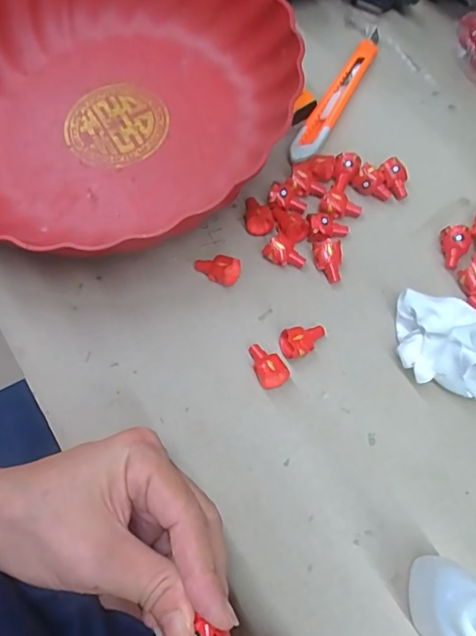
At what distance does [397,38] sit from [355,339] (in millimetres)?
247

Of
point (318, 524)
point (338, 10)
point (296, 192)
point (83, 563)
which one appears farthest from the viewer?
point (338, 10)

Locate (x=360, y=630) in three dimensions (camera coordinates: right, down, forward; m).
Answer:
(0.057, 0.146, 0.237)

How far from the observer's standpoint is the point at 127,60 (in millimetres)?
374

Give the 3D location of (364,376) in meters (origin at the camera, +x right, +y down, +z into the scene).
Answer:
(0.072, 0.033, 0.285)

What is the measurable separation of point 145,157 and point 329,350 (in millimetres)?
178

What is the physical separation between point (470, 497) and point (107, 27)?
395 millimetres

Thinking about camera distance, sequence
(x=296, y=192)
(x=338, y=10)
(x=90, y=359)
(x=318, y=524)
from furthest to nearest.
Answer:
(x=338, y=10) > (x=296, y=192) > (x=90, y=359) > (x=318, y=524)

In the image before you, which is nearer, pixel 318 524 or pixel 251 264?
pixel 318 524

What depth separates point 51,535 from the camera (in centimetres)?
19.7

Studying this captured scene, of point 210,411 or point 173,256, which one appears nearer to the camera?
point 210,411

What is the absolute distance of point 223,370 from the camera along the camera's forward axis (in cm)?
28.5

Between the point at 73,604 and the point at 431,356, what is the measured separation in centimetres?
30.8

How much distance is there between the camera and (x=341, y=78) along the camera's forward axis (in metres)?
0.360

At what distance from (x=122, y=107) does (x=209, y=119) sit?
62mm

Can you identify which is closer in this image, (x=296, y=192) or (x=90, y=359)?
(x=90, y=359)

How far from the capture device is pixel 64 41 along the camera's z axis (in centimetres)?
37.4

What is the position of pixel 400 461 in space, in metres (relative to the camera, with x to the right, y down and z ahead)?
(0.086, 0.075, 0.265)

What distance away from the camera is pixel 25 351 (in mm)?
296

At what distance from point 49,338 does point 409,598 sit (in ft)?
0.771

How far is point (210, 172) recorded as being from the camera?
13.21 inches

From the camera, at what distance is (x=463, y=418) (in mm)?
273

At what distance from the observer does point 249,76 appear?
14.00 inches
